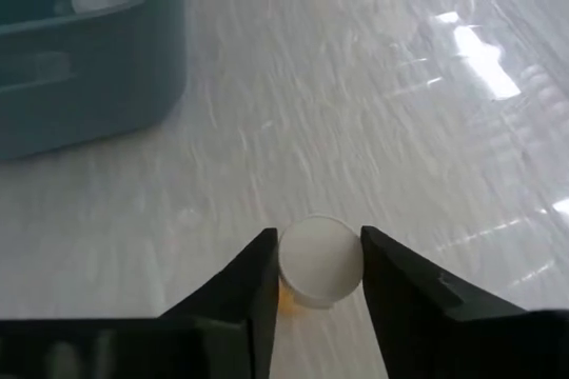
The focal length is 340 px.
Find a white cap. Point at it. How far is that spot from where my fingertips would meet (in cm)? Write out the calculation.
Where the fingertips would meet: at (326, 246), depth ≈ 10.9 cm
White cap: at (319, 243), depth ≈ 9.7 cm
Ahead = object depth - fingertip depth = 9.7 - 10.9 = -1.2 cm
Right of the fingertips ≈ -0.3 cm
Down from the fingertips ≈ -0.3 cm
Straight-line distance = sqrt(ahead^2 + right^2 + down^2) = sqrt((-1.2)^2 + (-0.3)^2 + (-0.3)^2) = 1.3 cm
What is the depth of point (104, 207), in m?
0.158
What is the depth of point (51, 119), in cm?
14.3
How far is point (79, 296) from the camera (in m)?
0.141
